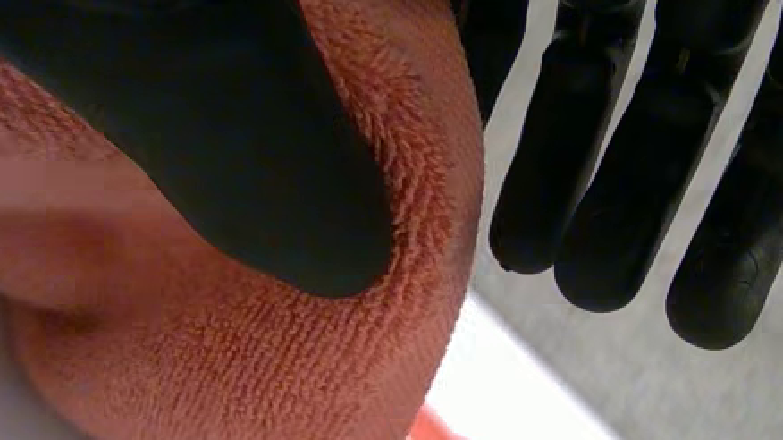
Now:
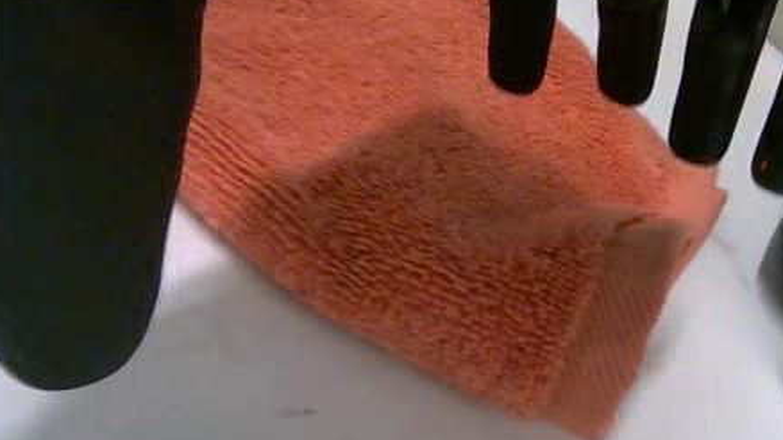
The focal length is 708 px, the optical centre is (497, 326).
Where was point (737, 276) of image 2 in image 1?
out of view
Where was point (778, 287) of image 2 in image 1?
out of view
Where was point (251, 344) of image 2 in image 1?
out of view
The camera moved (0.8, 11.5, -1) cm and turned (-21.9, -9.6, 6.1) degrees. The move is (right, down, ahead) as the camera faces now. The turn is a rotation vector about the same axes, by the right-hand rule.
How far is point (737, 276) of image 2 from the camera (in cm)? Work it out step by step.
In image 1: out of view, so can't triangulate
Depth by eye ≈ 27.0 cm
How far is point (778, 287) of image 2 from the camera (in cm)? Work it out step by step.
In image 1: out of view, so can't triangulate
Depth by eye ≈ 28.1 cm
